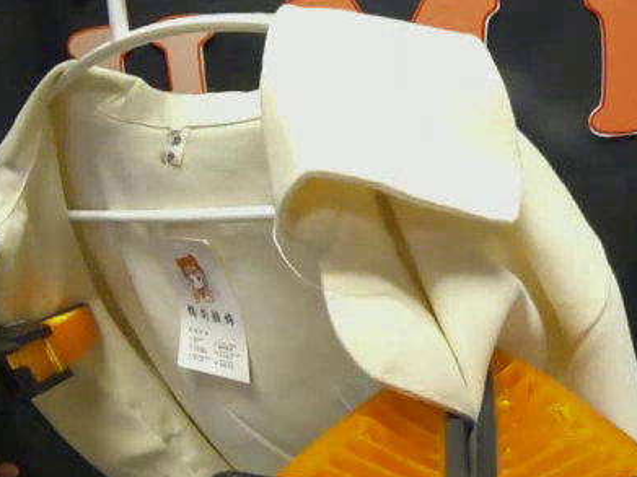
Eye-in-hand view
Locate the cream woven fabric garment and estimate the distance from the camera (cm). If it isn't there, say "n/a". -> (183, 284), 28.4 centimetres
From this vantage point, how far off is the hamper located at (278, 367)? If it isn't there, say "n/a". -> n/a
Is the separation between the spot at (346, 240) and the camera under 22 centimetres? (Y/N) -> Y
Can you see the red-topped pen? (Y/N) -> N
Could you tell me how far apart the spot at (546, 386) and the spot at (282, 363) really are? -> about 17.1 centimetres
